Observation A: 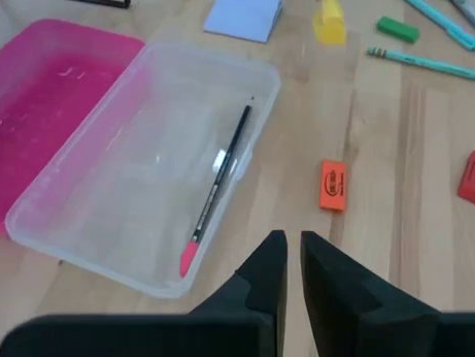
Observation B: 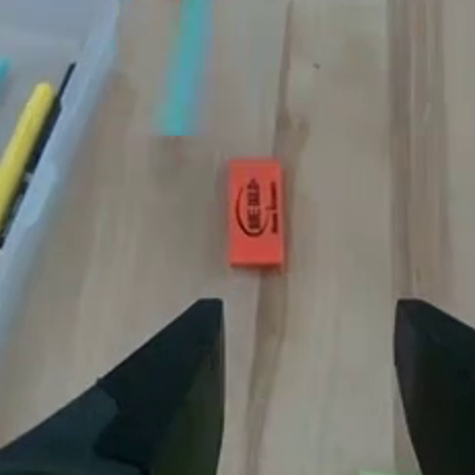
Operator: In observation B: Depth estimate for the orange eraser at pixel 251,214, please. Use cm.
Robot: Looks like 24.3 cm.
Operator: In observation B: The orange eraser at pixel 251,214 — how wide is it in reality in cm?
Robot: I'd estimate 1.9 cm.
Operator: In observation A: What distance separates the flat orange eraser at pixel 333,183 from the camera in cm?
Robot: 26.9 cm or so.
